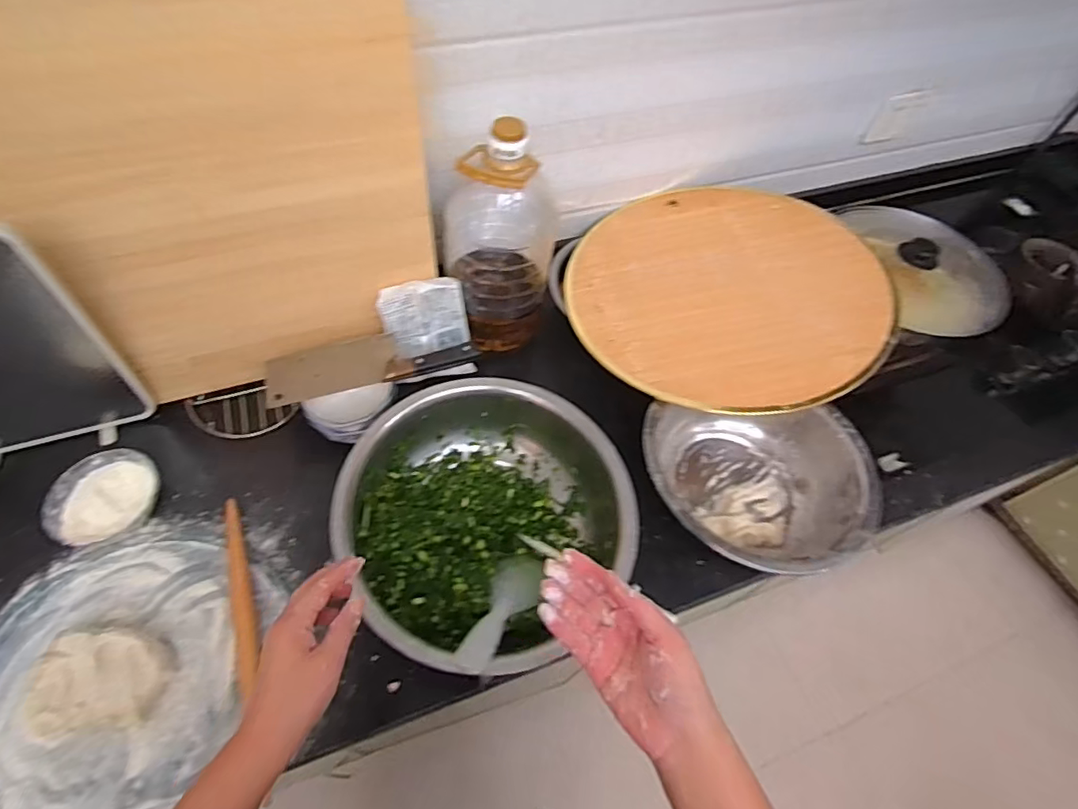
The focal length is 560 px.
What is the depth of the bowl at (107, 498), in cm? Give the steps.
Edge pixels: (41, 527), (158, 469)
Actual span ≈ 16.3 cm
Span in pixels = √((158 − 41)² + (527 − 469)²) = 131 px
Depth = focal length × actual span ÷ span in pixels = 560 × 16.3 ÷ 131 = 69.7 cm
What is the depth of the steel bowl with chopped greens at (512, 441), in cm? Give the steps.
Edge pixels: (329, 528), (640, 528)
Actual span ≈ 38.1 cm
Span in pixels = 640 − 329 = 311 px
Depth = focal length × actual span ÷ span in pixels = 560 × 38.1 ÷ 311 = 68.6 cm
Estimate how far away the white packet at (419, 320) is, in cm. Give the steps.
Edge pixels: (379, 319), (467, 319)
Actual span ≈ 12.9 cm
Span in pixels = 467 − 379 = 88 px
Depth = focal length × actual span ÷ span in pixels = 560 × 12.9 ÷ 88 = 82.1 cm
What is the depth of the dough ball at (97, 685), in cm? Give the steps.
Edge pixels: (22, 699), (175, 670)
Actual span ≈ 16.1 cm
Span in pixels = √((175 − 22)² + (699 − 670)²) = 156 px
Depth = focal length × actual span ÷ span in pixels = 560 × 16.1 ÷ 156 = 57.8 cm
